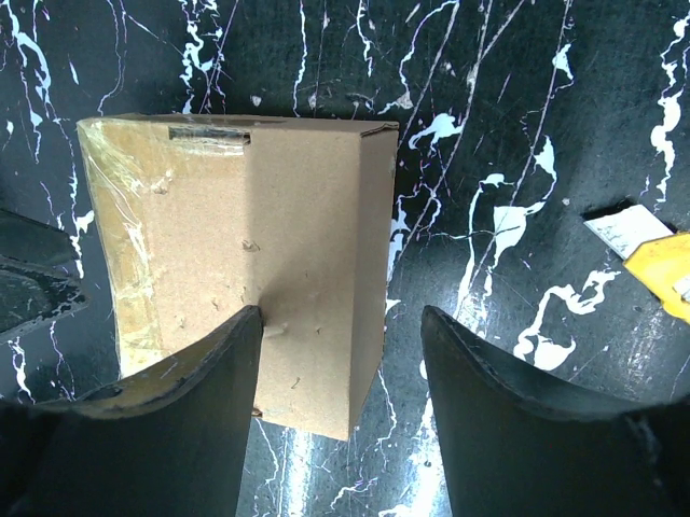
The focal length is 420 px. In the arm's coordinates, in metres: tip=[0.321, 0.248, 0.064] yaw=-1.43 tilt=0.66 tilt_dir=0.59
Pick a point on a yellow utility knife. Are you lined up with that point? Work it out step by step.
Yellow utility knife: at (654, 253)
Going straight down, the gripper lands at: (344, 318)
Offset right in the image ≈ 0.105 m
Offset up in the image ≈ 0.019 m
Image right, in the arm's axes = (cos(yaw), sin(yaw)) = (cos(-1.43), sin(-1.43)) = (0.140, -0.990)
Image up, in the arm's axes = (-sin(yaw), cos(yaw)) = (0.990, 0.140)
Move = offset right × image right + offset up × image up = 0.105 × (0.140, -0.990) + 0.019 × (0.990, 0.140) = (0.034, -0.101) m
Target = tip + move = (0.321, 0.248) + (0.034, -0.101) = (0.355, 0.147) m
Distance to move = √(0.034² + (-0.101)²) = 0.107 m
Lined up (within 0.02 m)? 0.107 ≥ 0.02, so no
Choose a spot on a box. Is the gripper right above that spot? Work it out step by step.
Box: at (226, 212)
Going straight down, the gripper lands at: (344, 318)
Offset right in the image ≈ -0.037 m
Offset up in the image ≈ 0.038 m
Image right, in the arm's axes = (cos(yaw), sin(yaw)) = (cos(-1.43), sin(-1.43)) = (0.140, -0.990)
Image up, in the arm's axes = (-sin(yaw), cos(yaw)) = (0.990, 0.140)
Move = offset right × image right + offset up × image up = -0.037 × (0.140, -0.990) + 0.038 × (0.990, 0.140) = (0.032, 0.042) m
Target = tip + move = (0.321, 0.248) + (0.032, 0.042) = (0.353, 0.290) m
Distance to move = √(0.032² + 0.042²) = 0.053 m
Lined up (within 0.02 m)? 0.053 ≥ 0.02, so no
